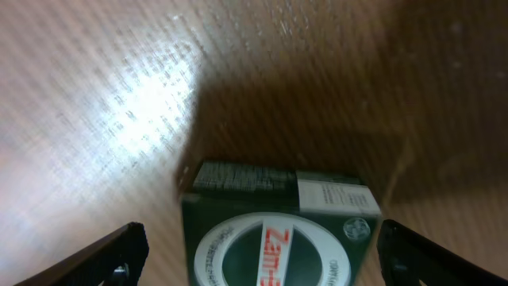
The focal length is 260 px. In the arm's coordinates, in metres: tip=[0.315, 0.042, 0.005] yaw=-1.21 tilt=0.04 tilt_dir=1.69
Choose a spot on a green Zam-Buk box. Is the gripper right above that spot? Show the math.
Green Zam-Buk box: at (279, 225)
Where the gripper would land: (253, 234)
Offset right in the image ≈ 0.008 m
Offset up in the image ≈ 0.013 m
Image right, in the arm's axes = (cos(yaw), sin(yaw)) = (cos(-1.21), sin(-1.21)) = (0.353, -0.936)
Image up, in the arm's axes = (-sin(yaw), cos(yaw)) = (0.936, 0.353)
Move = offset right * image right + offset up * image up = 0.008 * (0.353, -0.936) + 0.013 * (0.936, 0.353) = (0.015, -0.003) m
Target = tip + move = (0.315, 0.042) + (0.015, -0.003) = (0.330, 0.039) m
Distance to move = sqrt(0.015^2 + (-0.003)^2) = 0.015 m
Lined up (within 0.02 m)? 0.015 < 0.02, so yes
